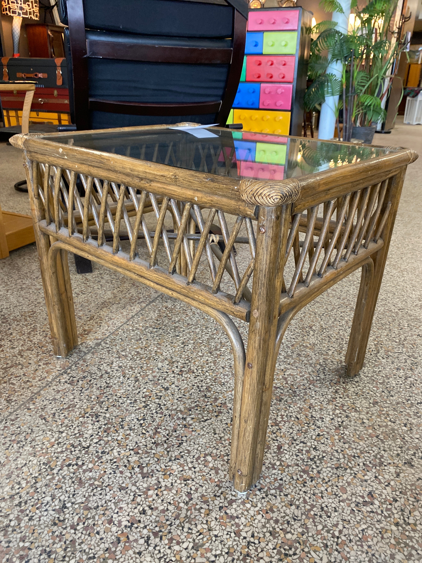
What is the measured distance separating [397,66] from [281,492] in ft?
28.8

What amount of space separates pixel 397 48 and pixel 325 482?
4660mm

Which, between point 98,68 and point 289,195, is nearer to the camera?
point 289,195

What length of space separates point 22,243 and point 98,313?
75cm

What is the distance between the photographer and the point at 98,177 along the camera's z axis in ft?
2.59

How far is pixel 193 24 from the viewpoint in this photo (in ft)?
4.43

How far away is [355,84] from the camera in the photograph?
3619mm

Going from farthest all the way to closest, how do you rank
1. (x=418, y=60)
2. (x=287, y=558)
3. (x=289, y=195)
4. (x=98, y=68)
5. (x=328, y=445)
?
(x=418, y=60)
(x=98, y=68)
(x=328, y=445)
(x=287, y=558)
(x=289, y=195)

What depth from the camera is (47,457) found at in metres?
0.82

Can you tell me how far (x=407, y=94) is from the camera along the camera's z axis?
350 inches

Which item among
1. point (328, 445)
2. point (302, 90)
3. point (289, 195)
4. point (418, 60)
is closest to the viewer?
point (289, 195)

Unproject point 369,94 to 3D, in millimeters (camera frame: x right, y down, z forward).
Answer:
(1498, -1761, 3807)

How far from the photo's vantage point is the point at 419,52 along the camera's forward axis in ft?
30.9

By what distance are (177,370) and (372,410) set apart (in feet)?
1.62

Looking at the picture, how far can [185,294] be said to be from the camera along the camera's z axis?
722 mm

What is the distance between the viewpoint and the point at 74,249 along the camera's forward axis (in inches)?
36.5

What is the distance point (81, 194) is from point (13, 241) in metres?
0.43

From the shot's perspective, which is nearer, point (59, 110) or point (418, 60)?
point (59, 110)

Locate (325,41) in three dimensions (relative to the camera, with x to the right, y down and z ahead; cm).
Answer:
(98, -205, 345)

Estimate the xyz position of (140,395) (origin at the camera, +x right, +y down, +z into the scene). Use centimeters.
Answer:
(-17, 28, 99)

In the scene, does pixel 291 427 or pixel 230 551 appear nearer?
pixel 230 551

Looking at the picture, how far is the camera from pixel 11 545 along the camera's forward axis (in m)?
0.65

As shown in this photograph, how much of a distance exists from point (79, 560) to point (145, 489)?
15 centimetres
